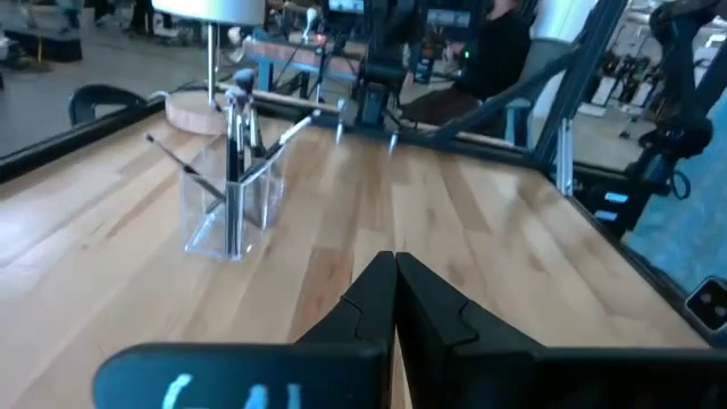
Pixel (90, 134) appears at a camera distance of 48 centimetres.
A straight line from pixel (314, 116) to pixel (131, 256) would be 47 centimetres long.
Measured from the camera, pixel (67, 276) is 28 centimetres away.
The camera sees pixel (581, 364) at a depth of 4 centimetres.
